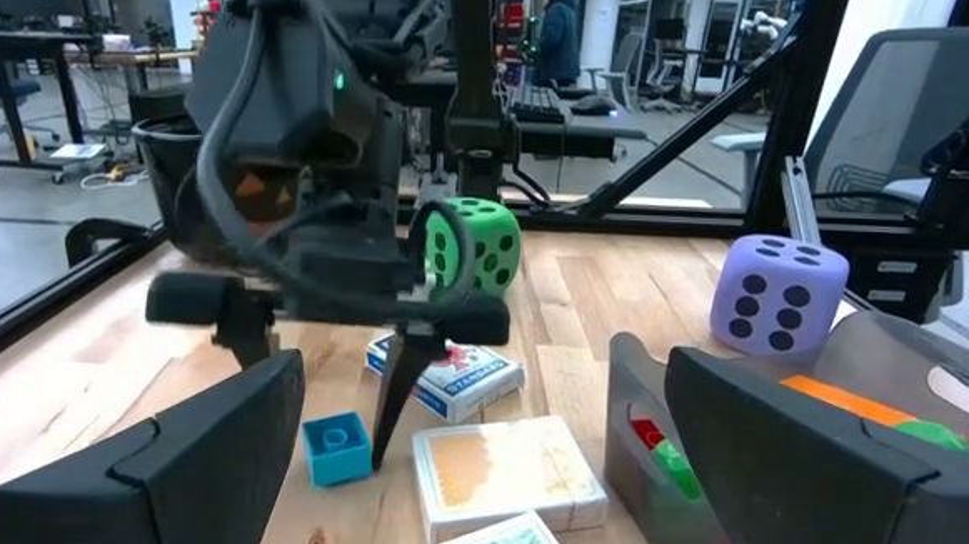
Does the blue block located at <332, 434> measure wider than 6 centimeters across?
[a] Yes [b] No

[b] No

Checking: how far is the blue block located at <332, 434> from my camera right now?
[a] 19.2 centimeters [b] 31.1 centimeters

[b] 31.1 centimeters

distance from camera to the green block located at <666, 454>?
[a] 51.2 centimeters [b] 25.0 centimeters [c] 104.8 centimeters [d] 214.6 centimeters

[b] 25.0 centimeters

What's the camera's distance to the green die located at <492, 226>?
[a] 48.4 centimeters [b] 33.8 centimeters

[a] 48.4 centimeters

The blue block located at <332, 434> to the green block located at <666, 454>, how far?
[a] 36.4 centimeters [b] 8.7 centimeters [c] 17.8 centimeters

[c] 17.8 centimeters

